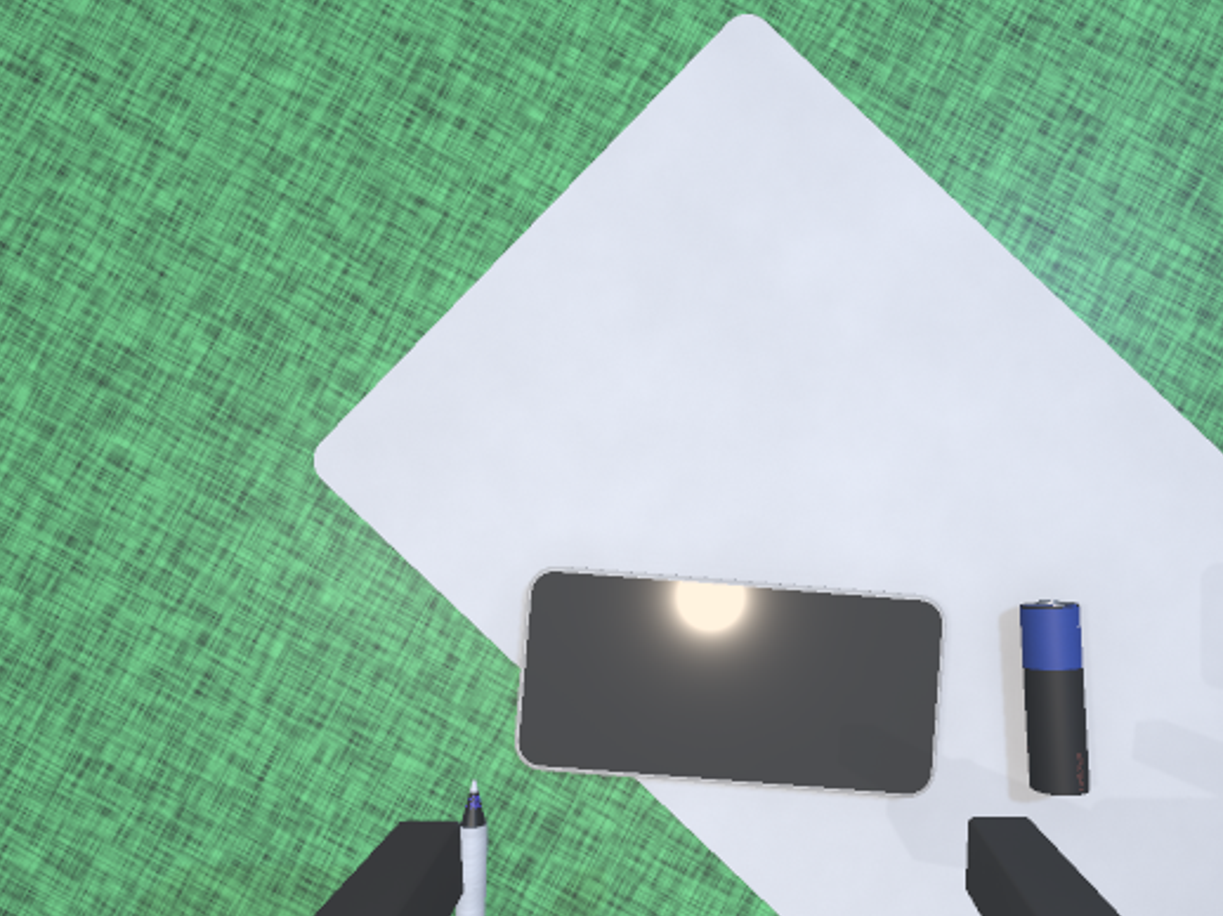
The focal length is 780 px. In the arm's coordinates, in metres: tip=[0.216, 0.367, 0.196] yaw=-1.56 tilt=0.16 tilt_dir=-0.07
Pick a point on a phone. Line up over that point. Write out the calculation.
Phone: at (730, 683)
Where the gripper would land: (708, 685)
Error right in the picture ≈ 0.009 m
Error up in the picture ≈ 0.001 m
Picture right, in the arm's axes = (cos(yaw), sin(yaw)) = (cos(-1.56), sin(-1.56)) = (0.011, -1.000)
Picture up, in the arm's axes = (-sin(yaw), cos(yaw)) = (1.000, 0.011)
Move = error right × picture right + error up × picture up = 0.009 × (0.011, -1.000) + 0.001 × (1.000, 0.011) = (0.001, -0.009) m
Target = tip + move = (0.216, 0.367) + (0.001, -0.009) = (0.217, 0.358) m
Distance to move = √(0.001² + (-0.009)²) = 0.009 m
Lined up already (within 0.02 m)? 0.009 < 0.02, so yes
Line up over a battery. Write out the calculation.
Battery: at (1054, 697)
Where the gripper would land: (708, 685)
Error right in the picture ≈ 0.127 m
Error up in the picture ≈ -0.004 m
Picture right, in the arm's axes = (cos(yaw), sin(yaw)) = (cos(-1.56), sin(-1.56)) = (0.011, -1.000)
Picture up, in the arm's axes = (-sin(yaw), cos(yaw)) = (1.000, 0.011)
Move = error right × picture right + error up × picture up = 0.127 × (0.011, -1.000) + (-0.004) × (1.000, 0.011) = (-0.003, -0.127) m
Target = tip + move = (0.216, 0.367) + (-0.003, -0.127) = (0.213, 0.240) m
Distance to move = √((-0.003)² + (-0.127)²) = 0.127 m
Lined up already (within 0.02 m)? 0.127 ≥ 0.02, so no
